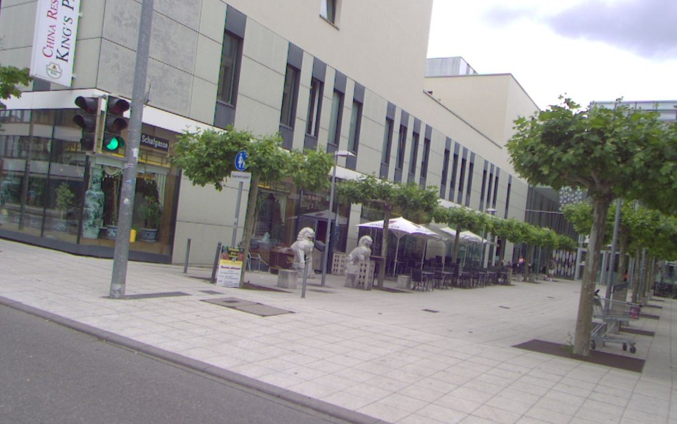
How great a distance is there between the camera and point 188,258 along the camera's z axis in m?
14.5

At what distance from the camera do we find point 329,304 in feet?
38.7

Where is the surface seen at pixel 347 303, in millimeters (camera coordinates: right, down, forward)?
(209, 2073, 12655)

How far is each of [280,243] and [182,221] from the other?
200 inches

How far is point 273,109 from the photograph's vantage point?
1964cm

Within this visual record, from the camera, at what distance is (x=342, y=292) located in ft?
51.4

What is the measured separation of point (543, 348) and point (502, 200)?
37.0 m

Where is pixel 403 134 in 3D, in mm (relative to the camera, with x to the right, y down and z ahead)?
(3488, -3933, 29039)

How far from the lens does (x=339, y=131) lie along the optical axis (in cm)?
2350

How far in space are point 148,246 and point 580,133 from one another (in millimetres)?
12152

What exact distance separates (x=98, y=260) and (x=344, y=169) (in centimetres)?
1217

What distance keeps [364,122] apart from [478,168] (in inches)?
648

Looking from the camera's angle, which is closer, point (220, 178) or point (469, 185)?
point (220, 178)

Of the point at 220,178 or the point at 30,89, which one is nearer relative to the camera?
the point at 220,178

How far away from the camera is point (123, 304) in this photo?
852cm

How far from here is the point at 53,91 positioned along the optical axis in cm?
1508

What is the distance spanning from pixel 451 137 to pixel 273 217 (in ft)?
52.8

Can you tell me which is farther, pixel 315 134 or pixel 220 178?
pixel 315 134

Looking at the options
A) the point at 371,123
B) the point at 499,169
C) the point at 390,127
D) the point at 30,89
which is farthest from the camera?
the point at 499,169

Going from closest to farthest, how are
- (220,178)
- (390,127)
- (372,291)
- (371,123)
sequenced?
(220,178), (372,291), (371,123), (390,127)

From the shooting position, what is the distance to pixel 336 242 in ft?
79.6

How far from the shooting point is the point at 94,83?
14092mm

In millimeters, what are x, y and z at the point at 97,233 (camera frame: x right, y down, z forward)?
(-6241, 544, 14477)
